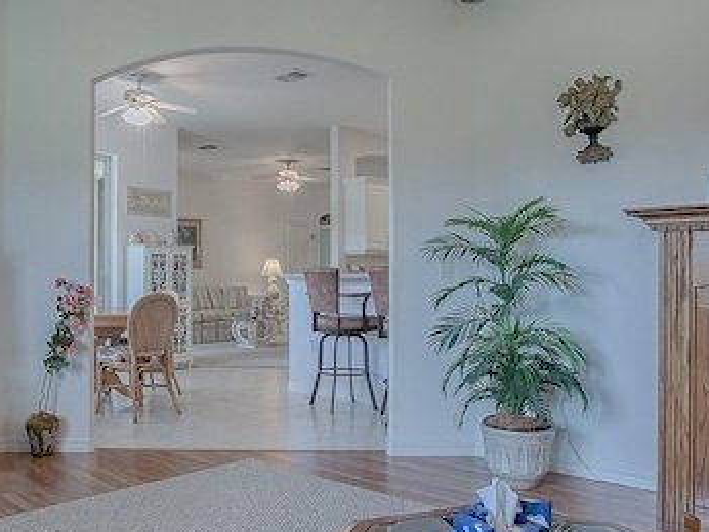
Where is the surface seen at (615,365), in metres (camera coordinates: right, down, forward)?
(1.41, 0.55, 4.15)

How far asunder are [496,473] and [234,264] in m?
9.45

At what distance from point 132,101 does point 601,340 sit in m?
4.42

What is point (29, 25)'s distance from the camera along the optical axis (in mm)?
4404

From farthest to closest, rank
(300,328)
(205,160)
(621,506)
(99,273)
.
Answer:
(205,160), (99,273), (300,328), (621,506)

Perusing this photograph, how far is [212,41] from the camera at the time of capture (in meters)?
4.53

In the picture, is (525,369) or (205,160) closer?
(525,369)

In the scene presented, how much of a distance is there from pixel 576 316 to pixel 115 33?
3288 mm

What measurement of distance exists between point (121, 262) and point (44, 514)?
19.0 ft

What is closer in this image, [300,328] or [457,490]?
[457,490]

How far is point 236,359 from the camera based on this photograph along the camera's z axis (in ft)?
31.5

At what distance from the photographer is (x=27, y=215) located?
4364 millimetres

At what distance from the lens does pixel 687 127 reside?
3.93m

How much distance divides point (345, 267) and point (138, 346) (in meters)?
3.50

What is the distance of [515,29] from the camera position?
15.0ft

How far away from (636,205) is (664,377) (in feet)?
3.44

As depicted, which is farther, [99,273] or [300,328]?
[99,273]

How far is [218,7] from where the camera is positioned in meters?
4.54

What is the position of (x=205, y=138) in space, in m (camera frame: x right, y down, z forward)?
(-1.99, -1.70, 9.44)

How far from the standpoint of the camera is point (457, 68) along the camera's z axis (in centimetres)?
469

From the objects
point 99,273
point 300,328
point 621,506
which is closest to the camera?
point 621,506

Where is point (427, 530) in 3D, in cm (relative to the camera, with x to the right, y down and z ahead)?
(21, 78, 212)

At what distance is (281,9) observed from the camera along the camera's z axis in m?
4.57
